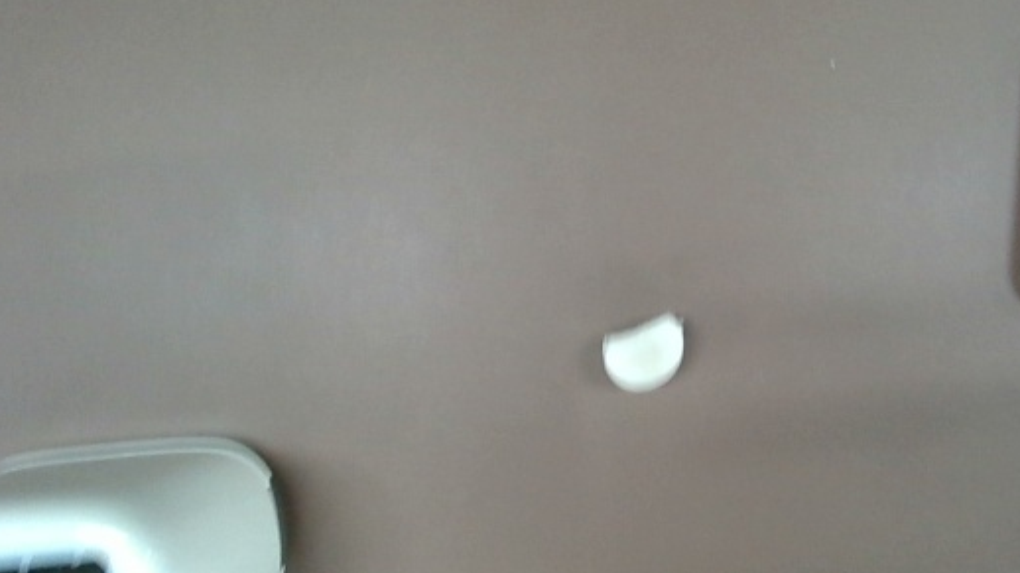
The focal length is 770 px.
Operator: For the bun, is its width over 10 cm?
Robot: No.
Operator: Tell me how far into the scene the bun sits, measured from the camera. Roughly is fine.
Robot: Approx. 56 cm.
